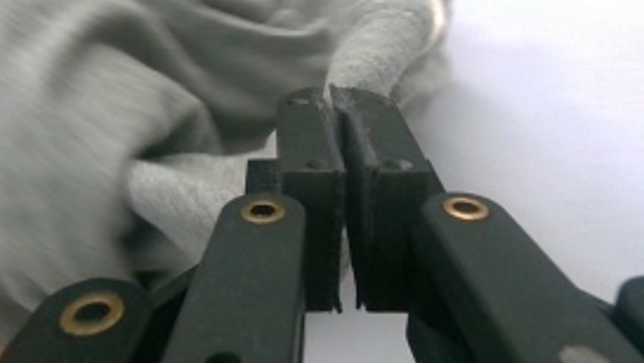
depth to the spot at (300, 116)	3.9 inches.
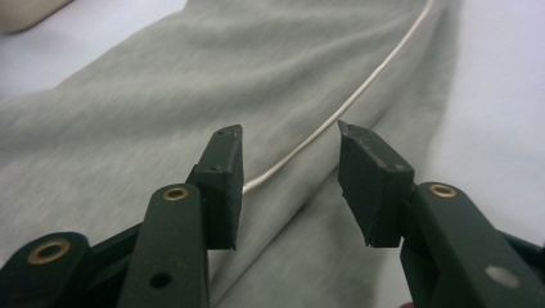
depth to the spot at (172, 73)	7.6 inches.
